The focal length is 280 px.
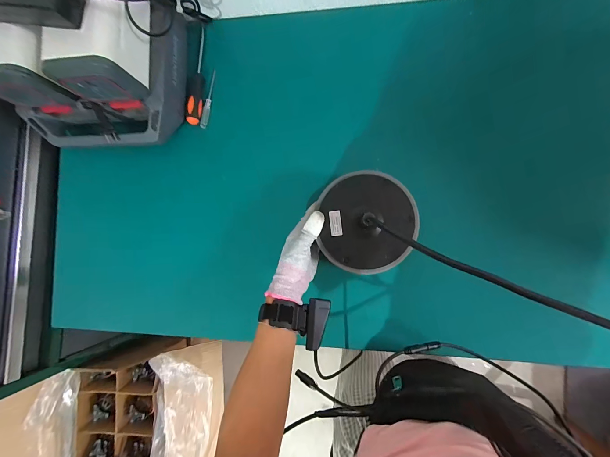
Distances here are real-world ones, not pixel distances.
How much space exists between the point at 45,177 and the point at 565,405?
1.826 meters

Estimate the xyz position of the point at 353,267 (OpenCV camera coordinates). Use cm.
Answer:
(6.8, 5.5, 39.4)

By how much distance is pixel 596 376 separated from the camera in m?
1.062

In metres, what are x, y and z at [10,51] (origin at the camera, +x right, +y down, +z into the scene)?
(-0.415, -0.249, 0.395)

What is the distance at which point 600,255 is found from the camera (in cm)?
41.2

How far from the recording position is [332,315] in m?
0.477

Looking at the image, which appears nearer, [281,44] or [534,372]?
[281,44]

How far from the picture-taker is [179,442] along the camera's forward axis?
881mm

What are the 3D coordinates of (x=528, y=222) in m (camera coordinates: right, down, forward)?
(0.365, -0.010, 0.458)

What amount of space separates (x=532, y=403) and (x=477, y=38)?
4.396 ft

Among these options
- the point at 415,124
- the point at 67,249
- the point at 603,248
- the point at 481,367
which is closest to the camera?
the point at 603,248

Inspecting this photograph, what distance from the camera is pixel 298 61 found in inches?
23.69

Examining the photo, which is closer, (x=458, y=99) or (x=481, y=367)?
(x=458, y=99)

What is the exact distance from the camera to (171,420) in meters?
0.861

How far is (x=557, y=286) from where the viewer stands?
43.4 centimetres

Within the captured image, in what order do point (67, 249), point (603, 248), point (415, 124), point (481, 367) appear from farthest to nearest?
1. point (481, 367)
2. point (415, 124)
3. point (67, 249)
4. point (603, 248)

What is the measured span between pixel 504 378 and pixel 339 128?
47.60 inches

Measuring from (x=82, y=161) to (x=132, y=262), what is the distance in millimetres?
213

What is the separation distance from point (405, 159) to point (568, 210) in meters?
0.282

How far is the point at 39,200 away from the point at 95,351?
1.437 ft

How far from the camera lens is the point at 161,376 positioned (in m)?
0.857

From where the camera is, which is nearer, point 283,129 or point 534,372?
point 283,129

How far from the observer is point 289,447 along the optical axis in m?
1.173
